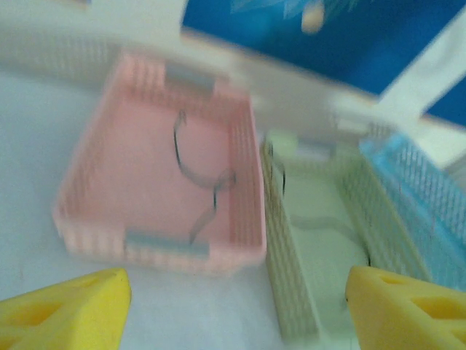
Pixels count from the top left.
How far must the arm move sideways so the gripper is aligned with the pink basket at <162, 189>? 99mm to the left
What is the Euclidean distance from the gripper fingertips to the green basket at <317, 200>? ~433mm
How far does the hand need to go straight ahead to be even with the pink basket at <162, 189>? ~270mm
